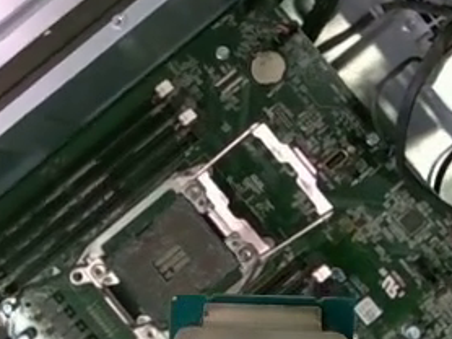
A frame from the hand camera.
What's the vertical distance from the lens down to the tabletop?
Around 39.3 centimetres.

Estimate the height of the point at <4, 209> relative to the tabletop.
Around 2.1 centimetres.

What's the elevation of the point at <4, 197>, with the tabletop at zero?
Around 2.1 centimetres.

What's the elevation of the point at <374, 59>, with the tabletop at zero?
Around 0.0 centimetres.

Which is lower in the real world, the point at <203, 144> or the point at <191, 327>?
The point at <203, 144>.

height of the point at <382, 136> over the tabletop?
Around 1.7 centimetres.

